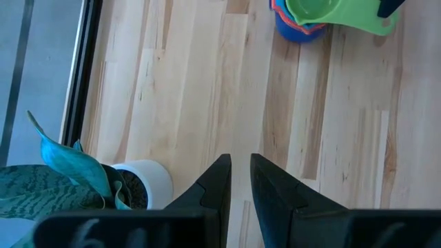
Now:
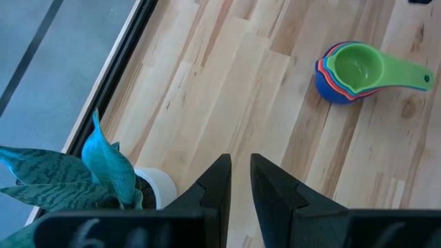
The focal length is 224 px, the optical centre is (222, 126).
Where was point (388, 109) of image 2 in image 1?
[359, 42]
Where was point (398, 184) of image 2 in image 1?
[382, 115]
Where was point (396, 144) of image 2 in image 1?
[373, 75]
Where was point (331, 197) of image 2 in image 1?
[317, 147]
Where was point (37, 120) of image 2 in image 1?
hidden
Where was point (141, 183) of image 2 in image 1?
[127, 176]
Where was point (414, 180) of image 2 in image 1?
[398, 107]
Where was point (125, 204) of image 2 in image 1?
[105, 197]
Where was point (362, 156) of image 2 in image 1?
[341, 96]
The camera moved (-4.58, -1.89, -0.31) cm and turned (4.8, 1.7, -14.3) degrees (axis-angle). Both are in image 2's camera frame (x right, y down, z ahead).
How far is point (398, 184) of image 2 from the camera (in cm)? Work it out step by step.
In image 1: (382, 115)
Lens distortion: small
Without the rotation = (382, 115) rotated by (-4.8, -1.7, 14.3) degrees = (369, 172)
Parallax in x = 369 - 398 = -29 px
Pixels from centre = 369 - 222 = 147 px
Depth = (focal length * move right - pixels from centre * move ahead) / parallax = (224 * (-4.58) - 147 * (-0.31)) / (-29) = (-1025.92 - (-45.57)) / (-29) = -980.35 / (-29) = 33.8 cm
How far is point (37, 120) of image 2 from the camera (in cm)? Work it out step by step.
In image 1: hidden, so can't triangulate
Depth ~ 145.3 cm
